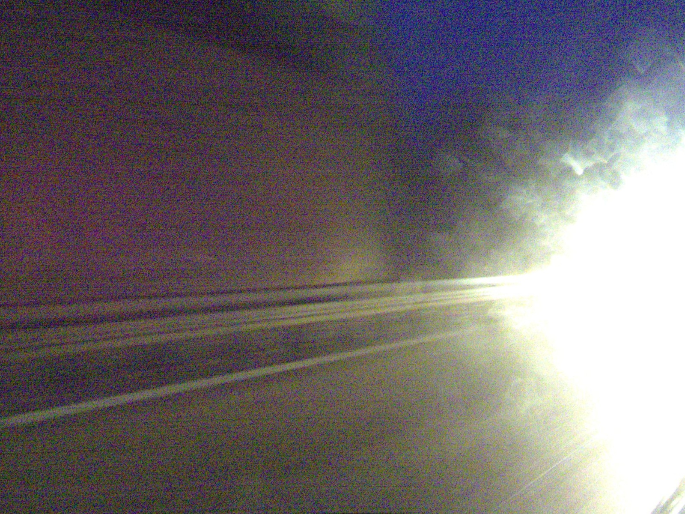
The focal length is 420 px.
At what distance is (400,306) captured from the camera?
817cm

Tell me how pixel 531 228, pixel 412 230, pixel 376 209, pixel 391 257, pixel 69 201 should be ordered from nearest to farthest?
pixel 69 201 → pixel 376 209 → pixel 391 257 → pixel 412 230 → pixel 531 228

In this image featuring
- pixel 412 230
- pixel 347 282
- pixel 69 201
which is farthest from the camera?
pixel 412 230

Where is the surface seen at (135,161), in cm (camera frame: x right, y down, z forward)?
(-281, -125, 592)

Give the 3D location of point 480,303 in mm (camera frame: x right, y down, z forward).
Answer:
(4020, 1291, 12137)

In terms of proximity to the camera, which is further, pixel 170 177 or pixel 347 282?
pixel 347 282

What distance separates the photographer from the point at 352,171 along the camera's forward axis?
333 inches

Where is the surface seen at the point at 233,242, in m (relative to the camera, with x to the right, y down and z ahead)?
(-1.69, -0.22, 6.75)

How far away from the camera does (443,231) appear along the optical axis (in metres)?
16.6

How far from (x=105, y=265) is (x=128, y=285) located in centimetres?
37

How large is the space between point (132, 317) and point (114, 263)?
31.7 inches

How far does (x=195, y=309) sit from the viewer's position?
6061mm

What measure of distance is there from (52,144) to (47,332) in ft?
7.33

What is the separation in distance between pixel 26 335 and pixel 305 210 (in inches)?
169

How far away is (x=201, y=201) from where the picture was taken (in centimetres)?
647

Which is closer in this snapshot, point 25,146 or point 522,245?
point 25,146

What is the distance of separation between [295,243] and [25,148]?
3.83 m

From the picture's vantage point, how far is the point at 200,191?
6431mm

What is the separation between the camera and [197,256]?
20.9 ft

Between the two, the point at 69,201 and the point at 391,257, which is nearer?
the point at 69,201

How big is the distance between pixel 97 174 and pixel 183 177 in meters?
1.08

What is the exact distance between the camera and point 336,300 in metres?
7.27

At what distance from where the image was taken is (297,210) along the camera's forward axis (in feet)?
24.6
